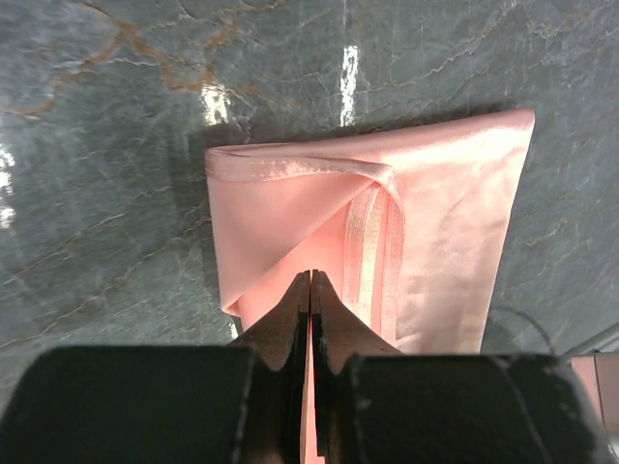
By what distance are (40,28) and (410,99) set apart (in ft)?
0.454

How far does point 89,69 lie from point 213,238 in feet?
0.236

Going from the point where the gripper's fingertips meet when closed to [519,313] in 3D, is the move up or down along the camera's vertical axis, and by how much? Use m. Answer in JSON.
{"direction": "down", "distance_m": 0.051}

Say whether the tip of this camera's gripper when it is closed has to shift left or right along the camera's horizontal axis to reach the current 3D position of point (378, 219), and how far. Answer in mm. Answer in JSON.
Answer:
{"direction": "right", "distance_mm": 31}

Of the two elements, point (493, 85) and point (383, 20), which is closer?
point (383, 20)

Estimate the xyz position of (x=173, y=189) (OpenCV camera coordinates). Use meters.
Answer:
(-0.052, -0.016, 0.139)

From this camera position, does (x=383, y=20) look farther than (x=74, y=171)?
Yes

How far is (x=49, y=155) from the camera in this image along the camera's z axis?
0.116m

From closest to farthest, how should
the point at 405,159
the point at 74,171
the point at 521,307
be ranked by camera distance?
the point at 74,171, the point at 405,159, the point at 521,307

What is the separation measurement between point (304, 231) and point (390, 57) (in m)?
0.083

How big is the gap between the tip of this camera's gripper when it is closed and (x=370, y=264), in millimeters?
46

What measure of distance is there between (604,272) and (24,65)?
1.546ft

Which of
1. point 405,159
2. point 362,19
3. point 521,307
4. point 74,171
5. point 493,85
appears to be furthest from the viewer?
point 521,307

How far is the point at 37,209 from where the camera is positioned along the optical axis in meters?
0.121

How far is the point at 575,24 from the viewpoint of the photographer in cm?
20.5

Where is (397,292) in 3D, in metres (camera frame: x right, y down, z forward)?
(0.048, 0.034, 0.218)

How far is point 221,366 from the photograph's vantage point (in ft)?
0.113

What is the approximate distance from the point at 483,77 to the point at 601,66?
0.105m

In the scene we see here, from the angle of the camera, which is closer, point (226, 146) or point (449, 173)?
point (226, 146)

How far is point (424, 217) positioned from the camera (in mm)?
197

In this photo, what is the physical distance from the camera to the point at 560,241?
0.304m

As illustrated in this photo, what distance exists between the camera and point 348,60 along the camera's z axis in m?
0.150

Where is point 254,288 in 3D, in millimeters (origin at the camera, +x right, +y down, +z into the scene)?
(-26, 24, 162)

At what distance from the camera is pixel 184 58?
0.123m

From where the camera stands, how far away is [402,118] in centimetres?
17.6

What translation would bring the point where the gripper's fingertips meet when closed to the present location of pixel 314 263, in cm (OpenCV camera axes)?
(0.2, -0.5, 2.4)

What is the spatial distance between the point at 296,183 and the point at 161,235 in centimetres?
5.5
